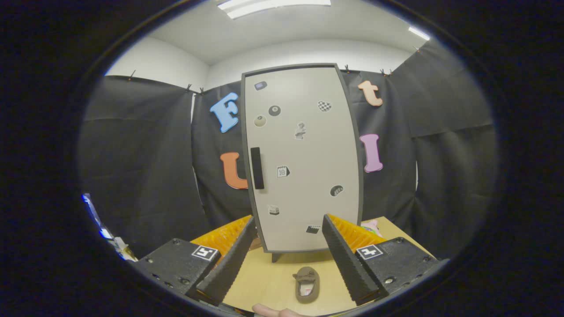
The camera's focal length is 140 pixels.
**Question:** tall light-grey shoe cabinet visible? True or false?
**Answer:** True.

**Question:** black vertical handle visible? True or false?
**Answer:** True.

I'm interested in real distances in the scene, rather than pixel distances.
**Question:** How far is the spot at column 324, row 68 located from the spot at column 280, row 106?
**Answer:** Roughly 22.8cm.

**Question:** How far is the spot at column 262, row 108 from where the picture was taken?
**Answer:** Roughly 39.3cm.

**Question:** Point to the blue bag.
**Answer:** Not in view.

